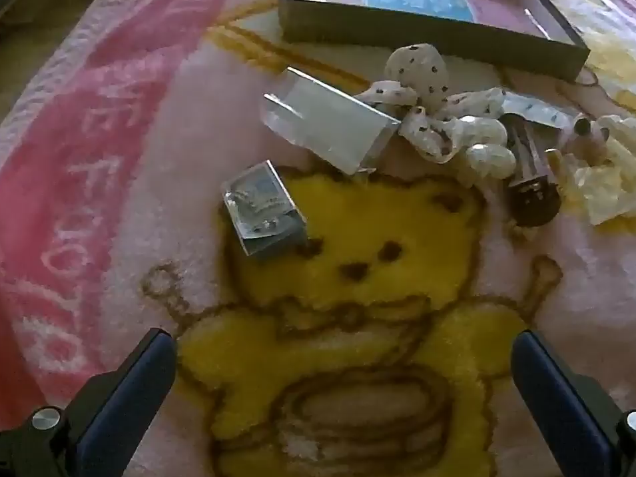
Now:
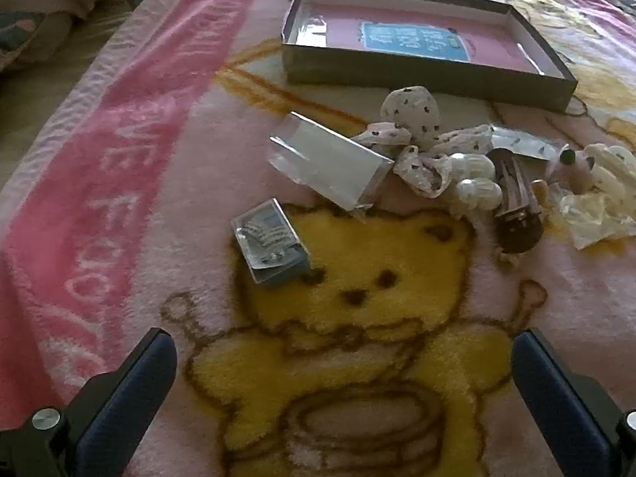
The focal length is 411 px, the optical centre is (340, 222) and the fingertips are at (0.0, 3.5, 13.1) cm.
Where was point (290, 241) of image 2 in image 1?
[285, 208]
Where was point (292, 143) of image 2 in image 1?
[288, 101]
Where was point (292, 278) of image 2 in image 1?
[287, 249]
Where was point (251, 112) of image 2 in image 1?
[244, 70]
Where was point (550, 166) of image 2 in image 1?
[563, 135]
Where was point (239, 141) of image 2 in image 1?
[230, 100]
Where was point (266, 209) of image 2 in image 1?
[258, 172]
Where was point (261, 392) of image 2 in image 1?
[252, 377]
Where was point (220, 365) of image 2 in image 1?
[206, 346]
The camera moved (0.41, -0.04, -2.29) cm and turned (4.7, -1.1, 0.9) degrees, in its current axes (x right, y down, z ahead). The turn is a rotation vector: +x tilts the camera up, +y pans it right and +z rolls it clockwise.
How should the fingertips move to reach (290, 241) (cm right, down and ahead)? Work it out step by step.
Same point in image 1: (285, 208)
Lens distortion: small
Without the rotation = (285, 208) rotated by (-4.7, 1.1, -0.9) degrees = (293, 243)
Parallax in x = 293 - 290 = 3 px, too small to triangulate
Depth ≈ 21.8 cm
Right of the camera = (x - centre x) · depth / focal length = (290 - 340) · 21.8 / 411 = -2.7 cm
Down from the camera = (y - centre y) · depth / focal length = (241 - 222) · 21.8 / 411 = 1.0 cm
Offset = (right, down, depth) - fingertips = (-2.7, 1.0, 21.8) - (0.0, 3.5, 13.1) = (-2.7, -2.5, 8.7) cm
If I closed now, would that point be between the fingertips? no
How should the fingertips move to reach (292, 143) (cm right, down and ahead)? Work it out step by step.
Same point in image 1: (288, 101)
Lens distortion: small
Without the rotation = (288, 101) rotated by (-4.7, 1.1, -0.9) degrees = (295, 138)
Parallax in y = 138 - 143 = -5 px, too small to triangulate
Depth ≈ 27.9 cm
Right of the camera = (x - centre x) · depth / focal length = (292 - 340) · 27.9 / 411 = -3.3 cm
Down from the camera = (y - centre y) · depth / focal length = (143 - 222) · 27.9 / 411 = -5.4 cm
Offset = (right, down, depth) - fingertips = (-3.3, -5.4, 27.9) - (0.0, 3.5, 13.1) = (-3.3, -8.9, 14.8) cm
If I closed now, would that point be between the fingertips? no
